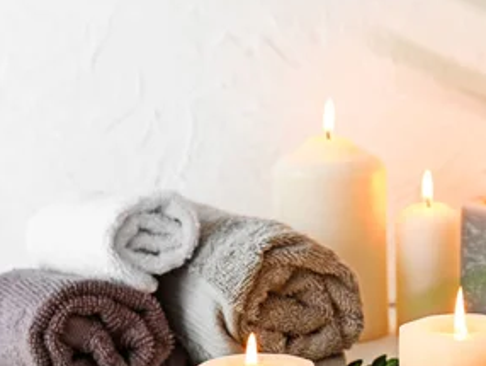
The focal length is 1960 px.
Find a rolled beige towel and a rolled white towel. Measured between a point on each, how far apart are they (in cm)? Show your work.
Rolled beige towel: at (264, 295), depth ≈ 119.7 cm
Rolled white towel: at (114, 237), depth ≈ 119.8 cm
Offset in the image plane ≈ 9.8 cm
Depth offset = 119.8 − 119.7 = 0.1 cm
Total distance = √(offset in the image plane² + depth offset²) = √(9.8² + 0.1²) = 9.8 cm
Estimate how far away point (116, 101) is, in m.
1.439
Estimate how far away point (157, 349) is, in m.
1.198
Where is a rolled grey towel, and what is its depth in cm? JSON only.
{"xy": [67, 334], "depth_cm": 117.4}
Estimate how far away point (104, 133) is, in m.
1.444
